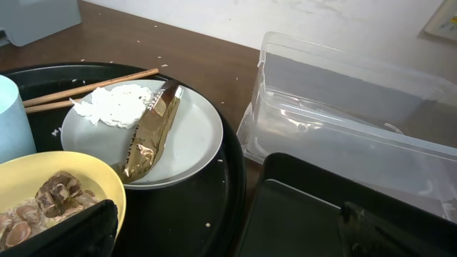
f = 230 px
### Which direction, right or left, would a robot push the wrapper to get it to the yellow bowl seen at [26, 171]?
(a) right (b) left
b

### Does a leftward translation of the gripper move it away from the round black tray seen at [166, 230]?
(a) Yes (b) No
b

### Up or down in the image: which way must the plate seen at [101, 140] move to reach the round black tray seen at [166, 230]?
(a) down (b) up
a

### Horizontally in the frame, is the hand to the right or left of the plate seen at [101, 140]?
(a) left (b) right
b

